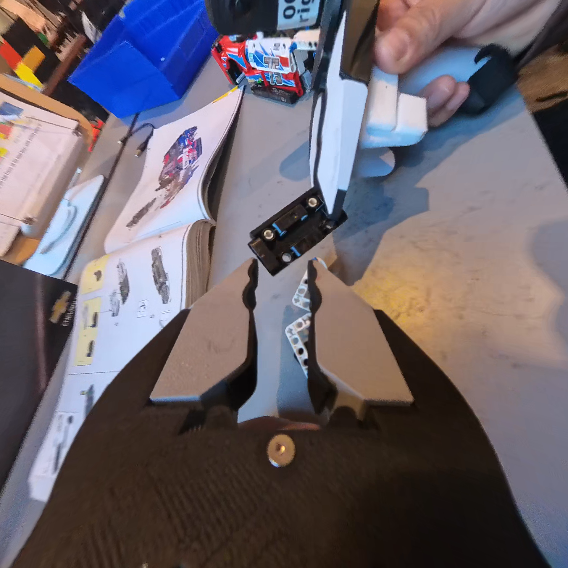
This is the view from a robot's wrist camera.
How far into the scene is the point at (2,43), counting from the camera?
A) 1.359 metres B) 2.979 metres
-> B
If you stretched a string from the point at (69,347) straight to the point at (169,227), how long would it be?
A) 0.207 metres B) 0.135 metres
-> A
which is deeper the point at (201,26) or the point at (373,295)
A) the point at (201,26) B) the point at (373,295)
-> A
What depth does the camera see the point at (226,251) at?
A) 0.245 metres B) 0.397 metres
-> A
Check if the point at (143,201) is closer to camera than the point at (169,227).
A) Yes B) No
-> B
Let me check the distance from the point at (373,295) to the point at (2,43).
A) 2.787 metres B) 10.698 metres C) 20.959 metres D) 5.460 metres
-> D
